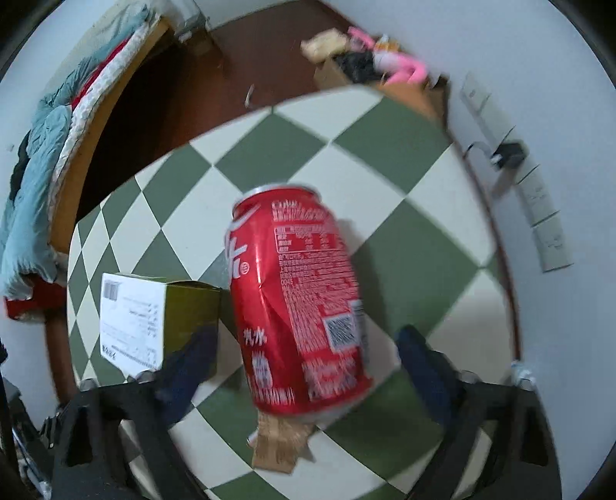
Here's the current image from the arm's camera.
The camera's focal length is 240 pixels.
which is deeper the red can at x=297, y=304 or the brown paper scrap at x=281, y=442
The brown paper scrap.
What distance separates the point at x=469, y=311 from the camera? Use centimetres.
13.2 centimeters.
Which is closer to where the photo was taken from, the green-and-white box at x=154, y=319 or the checked table at x=404, y=161?
The green-and-white box.
How far from the camera would you say the point at x=132, y=148 is? Use centimetres.
93.4 centimeters.
